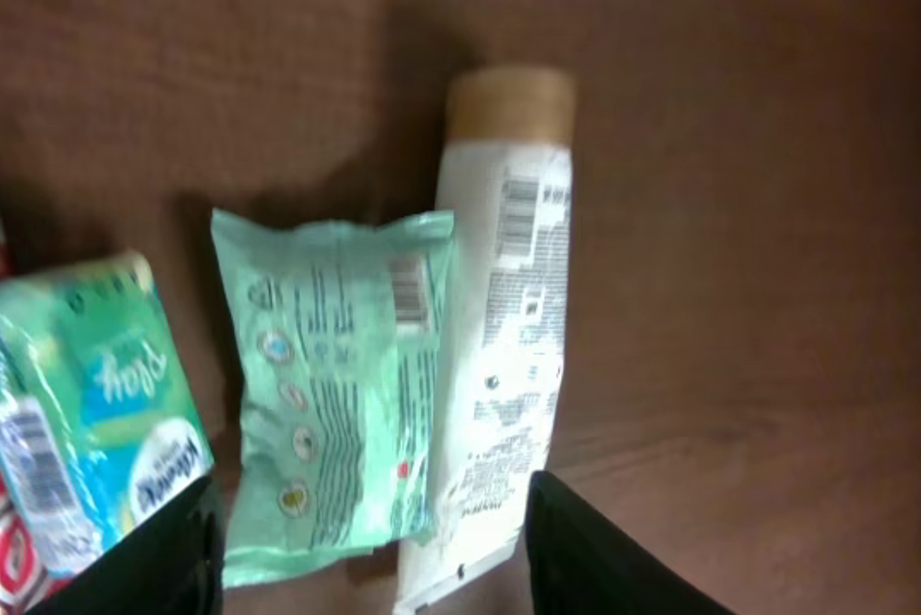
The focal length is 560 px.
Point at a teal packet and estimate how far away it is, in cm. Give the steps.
Pixel: (332, 283)
Edges: (332, 221), (332, 562)
Span in the image = 562 - 221 = 341 px
True span ≈ 11.7 cm
Depth = focal length * true span / span in the image = 560 * 11.7 / 341 = 19.2 cm
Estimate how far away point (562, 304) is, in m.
0.219
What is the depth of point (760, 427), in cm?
37.2
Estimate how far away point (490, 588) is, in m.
0.269
